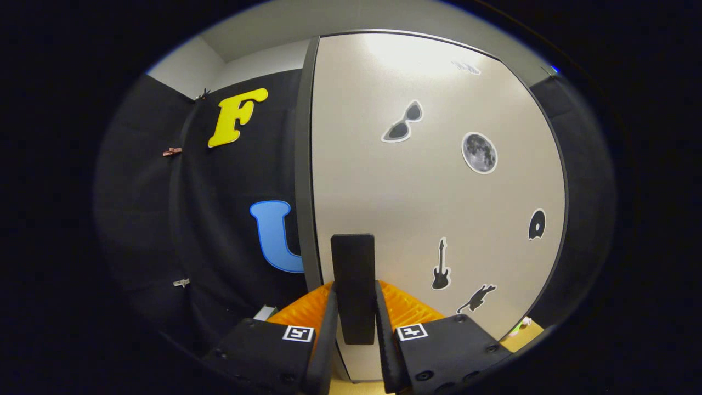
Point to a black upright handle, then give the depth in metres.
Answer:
(354, 263), 0.118 metres

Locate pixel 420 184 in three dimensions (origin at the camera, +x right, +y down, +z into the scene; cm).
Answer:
(6.6, -1.9, 15.7)

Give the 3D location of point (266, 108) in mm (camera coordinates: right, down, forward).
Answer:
(-359, -444, 579)

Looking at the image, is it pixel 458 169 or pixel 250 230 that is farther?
pixel 250 230

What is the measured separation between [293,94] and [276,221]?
0.612 metres

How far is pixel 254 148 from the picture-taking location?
574 millimetres

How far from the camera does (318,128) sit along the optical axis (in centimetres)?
15.8

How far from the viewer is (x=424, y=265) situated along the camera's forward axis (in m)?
0.151

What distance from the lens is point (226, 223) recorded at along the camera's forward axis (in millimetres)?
550

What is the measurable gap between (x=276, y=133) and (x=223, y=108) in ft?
1.242

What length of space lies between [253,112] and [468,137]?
76.9 centimetres

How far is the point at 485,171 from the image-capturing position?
0.156m

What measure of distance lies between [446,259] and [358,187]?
0.120 meters

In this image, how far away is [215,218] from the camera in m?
0.538

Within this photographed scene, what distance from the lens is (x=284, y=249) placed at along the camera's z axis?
58.9 centimetres

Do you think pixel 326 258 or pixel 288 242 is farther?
pixel 288 242

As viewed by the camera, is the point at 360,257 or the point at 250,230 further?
the point at 250,230

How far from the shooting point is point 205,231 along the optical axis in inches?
20.44
